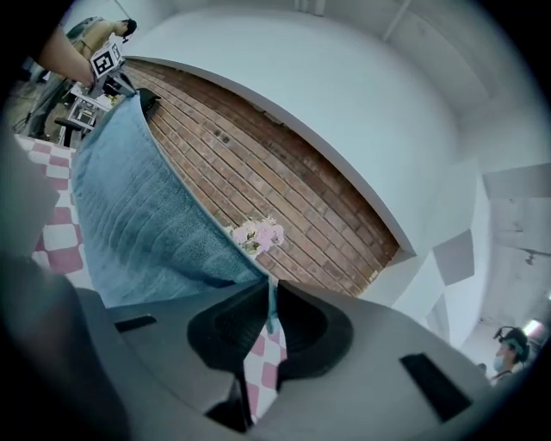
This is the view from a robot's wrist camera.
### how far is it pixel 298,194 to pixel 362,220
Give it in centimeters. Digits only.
34.6

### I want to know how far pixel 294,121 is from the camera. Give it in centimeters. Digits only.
46.1

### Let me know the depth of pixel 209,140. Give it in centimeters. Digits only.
57.5

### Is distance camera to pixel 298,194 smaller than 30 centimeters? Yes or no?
No.

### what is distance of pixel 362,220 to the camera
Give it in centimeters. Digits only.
57.3

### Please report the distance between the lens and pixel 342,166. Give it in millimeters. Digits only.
480

